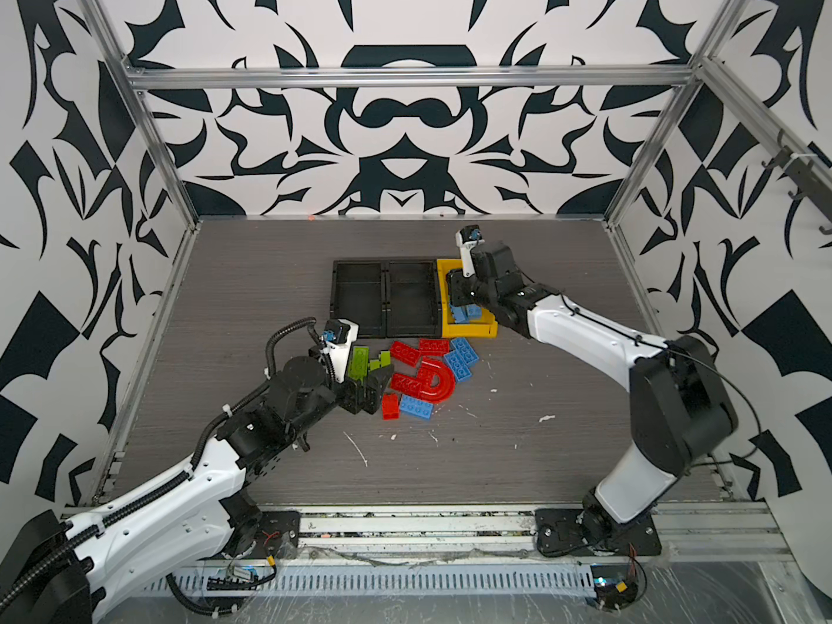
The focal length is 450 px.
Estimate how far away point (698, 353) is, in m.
0.49
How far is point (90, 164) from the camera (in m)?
0.86
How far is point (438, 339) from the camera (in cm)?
97.1
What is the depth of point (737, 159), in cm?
85.2
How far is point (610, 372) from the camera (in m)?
0.55
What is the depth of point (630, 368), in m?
0.48
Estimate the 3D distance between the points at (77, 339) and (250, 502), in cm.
45.1
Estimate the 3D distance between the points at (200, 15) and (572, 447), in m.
1.10
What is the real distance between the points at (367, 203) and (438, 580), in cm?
87.5
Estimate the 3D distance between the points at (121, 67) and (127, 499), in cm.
83.9
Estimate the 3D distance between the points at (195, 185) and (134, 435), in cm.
64.3
